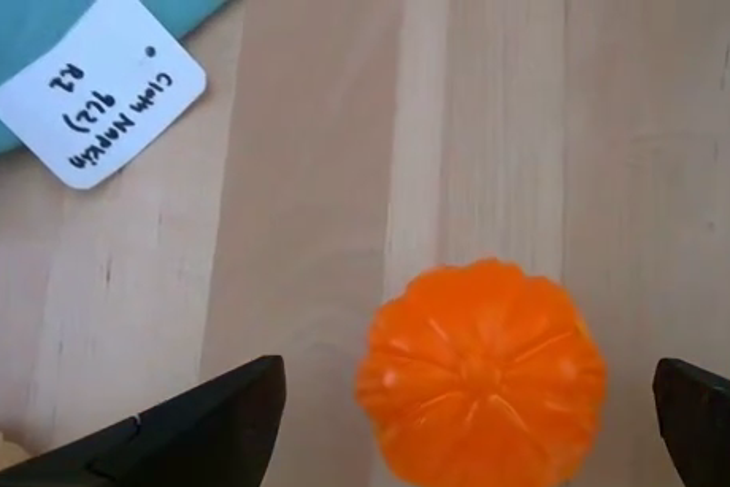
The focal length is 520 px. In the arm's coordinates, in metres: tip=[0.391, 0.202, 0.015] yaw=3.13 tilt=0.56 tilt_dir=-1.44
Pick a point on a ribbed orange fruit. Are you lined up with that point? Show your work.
Ribbed orange fruit: at (481, 373)
Where the gripper would land: (472, 380)
Gap right in the picture ~ 0.002 m
Gap up in the picture ~ 0.001 m
Picture right, in the arm's axes = (cos(yaw), sin(yaw)) = (cos(3.13), sin(3.13)) = (-1.000, 0.012)
Picture up, in the arm's axes = (-sin(yaw), cos(yaw)) = (-0.012, -1.000)
Move = gap right * picture right + gap up * picture up = 0.002 * (-1.000, 0.012) + 0.001 * (-0.012, -1.000) = (-0.002, -0.001) m
New position = tip + move = (0.391, 0.202) + (-0.002, -0.001) = (0.389, 0.201) m
Distance to move = sqrt((-0.002)**2 + (-0.001)**2) = 0.002 m
Lined up (within 0.02 m)? 0.002 < 0.02, so yes
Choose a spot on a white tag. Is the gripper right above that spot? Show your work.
White tag: at (94, 100)
Where the gripper would land: (472, 380)
Gap right in the picture ~ -0.103 m
Gap up in the picture ~ 0.078 m
Picture right, in the arm's axes = (cos(yaw), sin(yaw)) = (cos(3.13), sin(3.13)) = (-1.000, 0.012)
Picture up, in the arm's axes = (-sin(yaw), cos(yaw)) = (-0.012, -1.000)
Move = gap right * picture right + gap up * picture up = -0.103 * (-1.000, 0.012) + 0.078 * (-0.012, -1.000) = (0.102, -0.079) m
New position = tip + move = (0.391, 0.202) + (0.102, -0.079) = (0.493, 0.123) m
Distance to move = sqrt(0.102**2 + (-0.079)**2) = 0.129 m
Lined up (within 0.02 m)? 0.129 >= 0.02, so no
